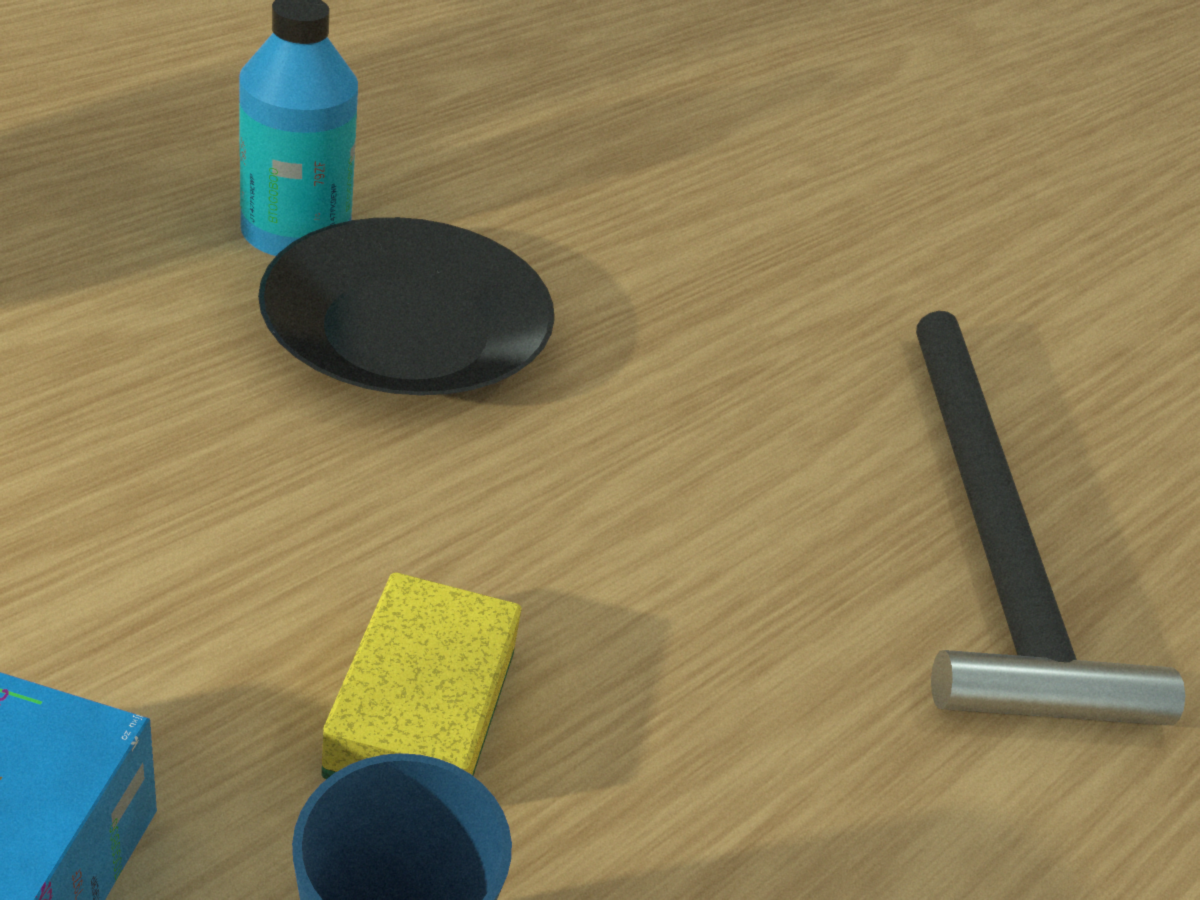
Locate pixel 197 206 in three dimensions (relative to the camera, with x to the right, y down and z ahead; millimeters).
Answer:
(-238, -144, 881)

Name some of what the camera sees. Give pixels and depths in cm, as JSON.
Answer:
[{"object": "sponge", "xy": [423, 676], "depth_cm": 60.6}, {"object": "plate", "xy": [406, 306], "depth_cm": 83.4}]

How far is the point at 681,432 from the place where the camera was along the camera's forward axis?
796 millimetres

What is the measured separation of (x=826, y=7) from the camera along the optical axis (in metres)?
1.225

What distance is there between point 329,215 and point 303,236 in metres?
0.022

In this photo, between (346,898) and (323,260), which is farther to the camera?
(323,260)

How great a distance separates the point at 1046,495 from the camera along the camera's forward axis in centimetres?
80.4

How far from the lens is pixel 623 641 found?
68.0 centimetres

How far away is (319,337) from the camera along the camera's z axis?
798 mm

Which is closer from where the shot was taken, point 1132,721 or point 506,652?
point 506,652

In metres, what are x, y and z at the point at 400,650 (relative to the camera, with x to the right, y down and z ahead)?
(-0.082, 0.082, 0.614)

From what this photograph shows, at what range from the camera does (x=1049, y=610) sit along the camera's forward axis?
27.61 inches

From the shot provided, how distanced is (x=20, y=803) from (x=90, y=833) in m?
0.025

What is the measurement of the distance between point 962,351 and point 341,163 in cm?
36.5

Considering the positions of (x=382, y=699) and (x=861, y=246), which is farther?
(x=861, y=246)

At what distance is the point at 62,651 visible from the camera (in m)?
0.628

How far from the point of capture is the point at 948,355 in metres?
0.844

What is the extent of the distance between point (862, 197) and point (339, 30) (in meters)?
0.391
